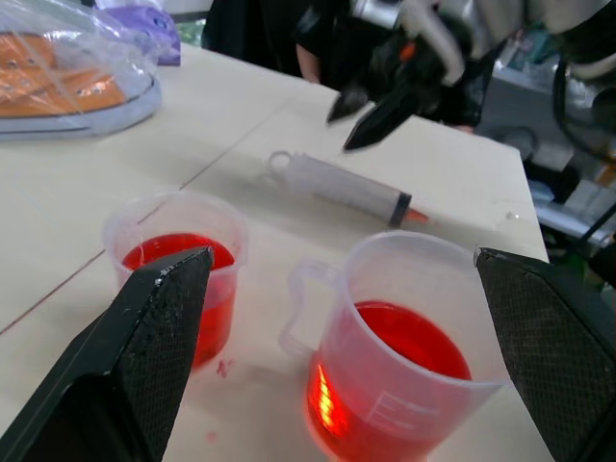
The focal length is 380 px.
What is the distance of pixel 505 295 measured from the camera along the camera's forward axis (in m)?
0.09

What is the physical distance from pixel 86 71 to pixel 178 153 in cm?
13.1

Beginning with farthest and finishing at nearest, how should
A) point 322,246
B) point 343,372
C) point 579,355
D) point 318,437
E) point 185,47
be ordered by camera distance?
point 185,47, point 322,246, point 318,437, point 343,372, point 579,355

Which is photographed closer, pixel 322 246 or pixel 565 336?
pixel 565 336

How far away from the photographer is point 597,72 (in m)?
0.28

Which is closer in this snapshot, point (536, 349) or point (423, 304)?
point (536, 349)

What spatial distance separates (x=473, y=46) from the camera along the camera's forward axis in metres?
0.27

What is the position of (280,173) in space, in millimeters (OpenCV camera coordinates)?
(-28, -68, 419)

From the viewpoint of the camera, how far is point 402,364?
14.3 centimetres

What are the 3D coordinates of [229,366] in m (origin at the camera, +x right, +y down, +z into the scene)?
(-0.047, 0.082, 0.236)

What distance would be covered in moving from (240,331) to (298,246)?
103 mm

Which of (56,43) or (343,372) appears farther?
(56,43)

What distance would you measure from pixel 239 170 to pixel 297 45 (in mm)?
743

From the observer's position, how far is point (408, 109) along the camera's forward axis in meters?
0.29

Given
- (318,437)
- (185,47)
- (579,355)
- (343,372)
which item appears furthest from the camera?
(185,47)

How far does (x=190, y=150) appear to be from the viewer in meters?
0.42

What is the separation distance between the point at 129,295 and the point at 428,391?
12.3cm

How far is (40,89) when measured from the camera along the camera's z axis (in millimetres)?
374

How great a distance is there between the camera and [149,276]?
2.93 inches

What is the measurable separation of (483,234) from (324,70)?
29.58 inches

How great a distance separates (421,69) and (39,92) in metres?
0.36

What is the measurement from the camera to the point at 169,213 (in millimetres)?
227

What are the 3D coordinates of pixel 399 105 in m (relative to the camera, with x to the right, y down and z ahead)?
(0.071, -0.099, 0.287)
